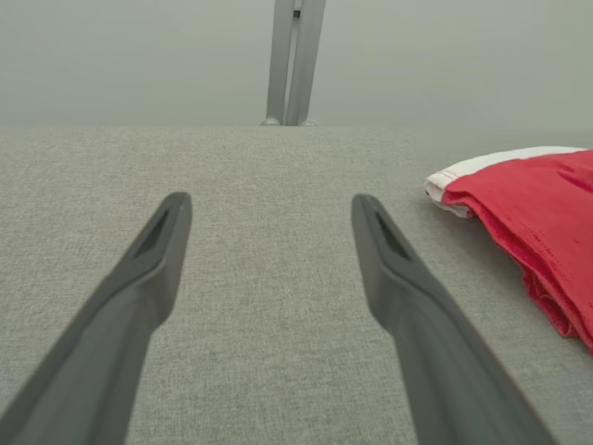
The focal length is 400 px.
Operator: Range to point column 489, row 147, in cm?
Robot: 42.3 centimeters
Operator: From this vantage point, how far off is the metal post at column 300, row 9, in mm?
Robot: 619 millimeters
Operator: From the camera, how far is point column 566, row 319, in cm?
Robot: 23.6 centimeters
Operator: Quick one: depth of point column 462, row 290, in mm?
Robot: 249 millimeters
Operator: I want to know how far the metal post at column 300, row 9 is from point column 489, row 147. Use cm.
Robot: 38.1 centimeters
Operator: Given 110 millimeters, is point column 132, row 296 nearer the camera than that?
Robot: yes
